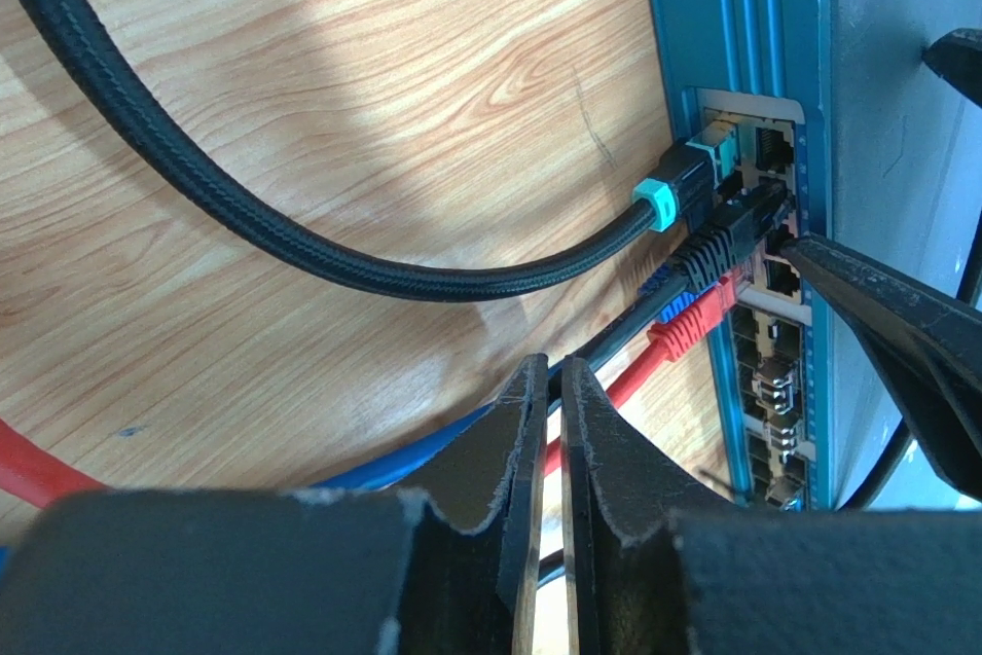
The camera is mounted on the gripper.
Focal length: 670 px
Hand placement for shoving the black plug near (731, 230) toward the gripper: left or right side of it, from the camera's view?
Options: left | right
right
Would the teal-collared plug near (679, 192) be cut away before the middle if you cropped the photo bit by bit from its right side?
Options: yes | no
yes
